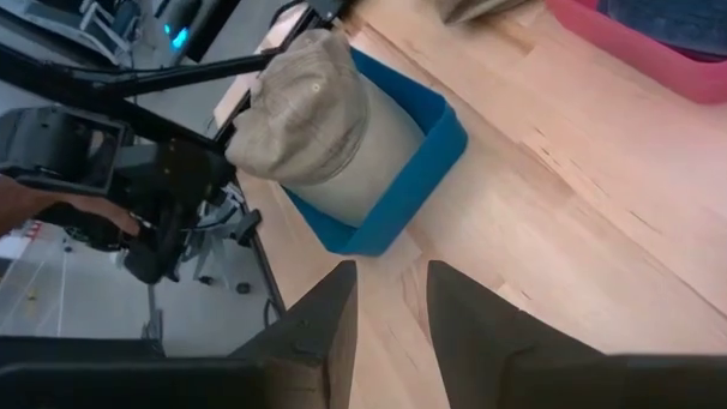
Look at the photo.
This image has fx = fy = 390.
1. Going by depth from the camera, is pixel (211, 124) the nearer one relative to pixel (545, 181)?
No.
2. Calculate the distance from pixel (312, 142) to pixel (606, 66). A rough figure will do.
27 centimetres.
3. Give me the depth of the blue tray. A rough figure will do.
38 centimetres.
